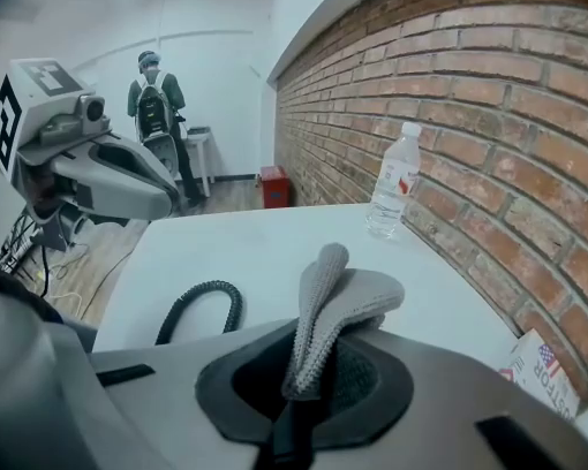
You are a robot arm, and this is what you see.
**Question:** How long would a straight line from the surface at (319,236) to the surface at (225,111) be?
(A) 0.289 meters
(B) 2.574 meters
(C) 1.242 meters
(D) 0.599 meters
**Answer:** (B)

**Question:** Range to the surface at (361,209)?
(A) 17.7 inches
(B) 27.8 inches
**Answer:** (A)

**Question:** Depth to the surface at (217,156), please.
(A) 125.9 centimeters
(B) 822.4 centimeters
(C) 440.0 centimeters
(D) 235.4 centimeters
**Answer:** (D)

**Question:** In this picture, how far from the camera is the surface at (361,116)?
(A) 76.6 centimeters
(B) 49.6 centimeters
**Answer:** (B)

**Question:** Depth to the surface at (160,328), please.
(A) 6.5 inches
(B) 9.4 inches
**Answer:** (A)

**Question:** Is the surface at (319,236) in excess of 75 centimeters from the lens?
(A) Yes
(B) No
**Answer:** (B)

